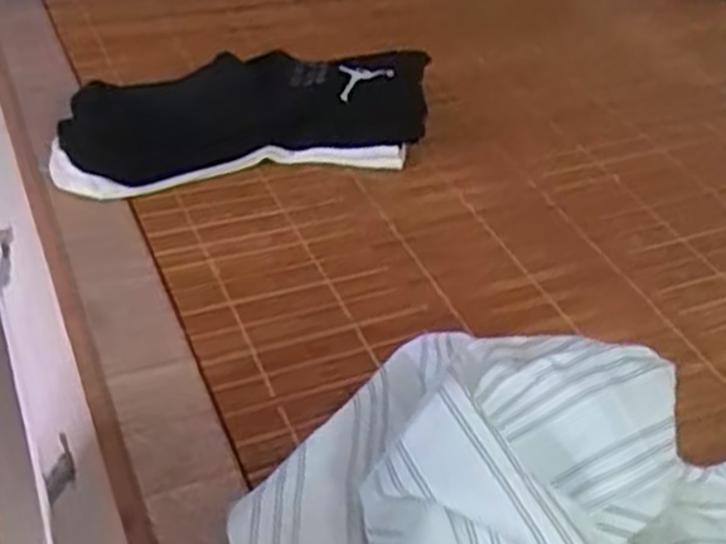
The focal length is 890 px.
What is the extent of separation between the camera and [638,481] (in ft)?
1.095

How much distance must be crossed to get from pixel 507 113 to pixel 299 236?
25.4 centimetres

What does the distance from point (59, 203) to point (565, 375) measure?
374 millimetres

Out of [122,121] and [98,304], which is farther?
[122,121]

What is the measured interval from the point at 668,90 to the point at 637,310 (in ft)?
1.000

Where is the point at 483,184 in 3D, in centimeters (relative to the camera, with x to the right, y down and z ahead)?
(8.8, -6.4, 64.6)

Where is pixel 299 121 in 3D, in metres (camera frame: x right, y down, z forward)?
(-0.047, -0.110, 0.648)

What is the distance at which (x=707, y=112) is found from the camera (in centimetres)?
75.7

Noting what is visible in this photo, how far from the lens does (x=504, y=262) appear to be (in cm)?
58.3

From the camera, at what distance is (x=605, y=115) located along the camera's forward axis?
74.9cm

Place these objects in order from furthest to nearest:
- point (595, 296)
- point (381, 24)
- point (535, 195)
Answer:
point (381, 24)
point (535, 195)
point (595, 296)

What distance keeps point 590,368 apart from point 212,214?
0.311 m

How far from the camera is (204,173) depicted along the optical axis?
0.614 m

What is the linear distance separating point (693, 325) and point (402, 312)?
18.5 centimetres

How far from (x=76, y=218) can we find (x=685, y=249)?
0.411 meters

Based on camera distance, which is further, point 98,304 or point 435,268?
point 435,268

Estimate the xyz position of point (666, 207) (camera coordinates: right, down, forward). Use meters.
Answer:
(0.223, -0.048, 0.651)

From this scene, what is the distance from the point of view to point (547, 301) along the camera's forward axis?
0.557 metres

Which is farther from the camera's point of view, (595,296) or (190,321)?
(595,296)

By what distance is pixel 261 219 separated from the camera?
59.1 centimetres

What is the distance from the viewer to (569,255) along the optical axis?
594 millimetres

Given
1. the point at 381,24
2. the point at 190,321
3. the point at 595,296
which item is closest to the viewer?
the point at 190,321

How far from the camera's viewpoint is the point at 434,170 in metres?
0.656
